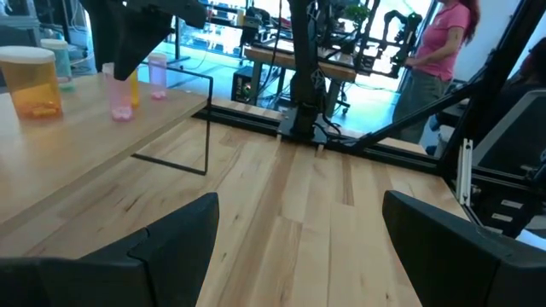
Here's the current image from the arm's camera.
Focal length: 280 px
Depth to the spot at x=39, y=123, please.
A: 6 centimetres B: 14 centimetres C: 3 centimetres D: 28 centimetres
D
how far away is the spot at x=343, y=150 from the camera in this shot
A: 100 centimetres B: 70 centimetres
B
Quick one: the spot at x=305, y=136 or the spot at x=114, y=55, which is farther out from the camera?
A: the spot at x=114, y=55 B: the spot at x=305, y=136
B
Tell me the distance from the viewpoint to the spot at x=194, y=60.
A: 222 centimetres B: 425 centimetres
B
In this picture, how far from the camera is the spot at x=258, y=49?
A: 199 centimetres B: 530 centimetres C: 325 centimetres D: 866 centimetres
A
I need the actual distance from the spot at x=343, y=150 to the spot at x=114, y=55, not the on-screen one.
A: 328 centimetres B: 181 centimetres C: 99 centimetres D: 55 centimetres
D
